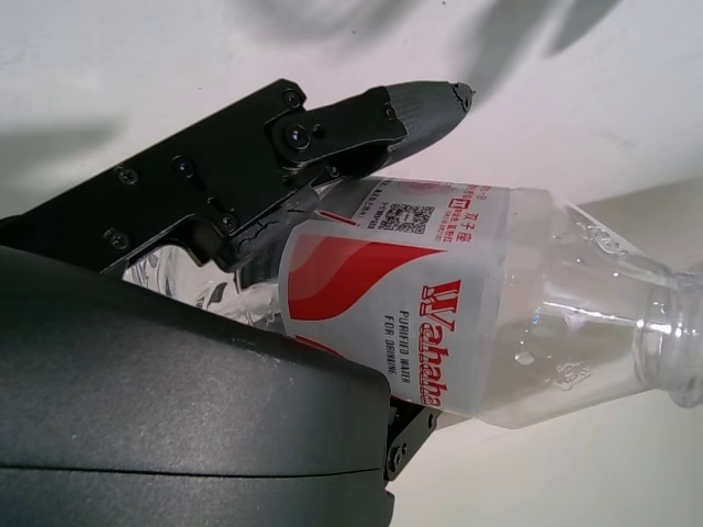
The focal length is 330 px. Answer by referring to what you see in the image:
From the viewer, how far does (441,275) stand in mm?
80

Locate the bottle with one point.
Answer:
(439,307)
